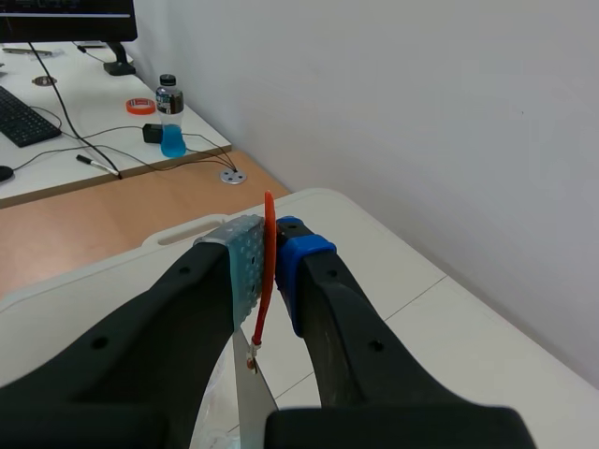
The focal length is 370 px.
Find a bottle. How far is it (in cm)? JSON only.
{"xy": [169, 97], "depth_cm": 94.4}
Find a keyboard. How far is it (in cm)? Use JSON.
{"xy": [23, 125], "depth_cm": 103.9}
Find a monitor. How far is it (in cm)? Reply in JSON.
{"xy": [28, 21], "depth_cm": 108.2}
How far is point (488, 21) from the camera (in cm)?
51.8
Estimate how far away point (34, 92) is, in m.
1.228
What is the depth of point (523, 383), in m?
0.424
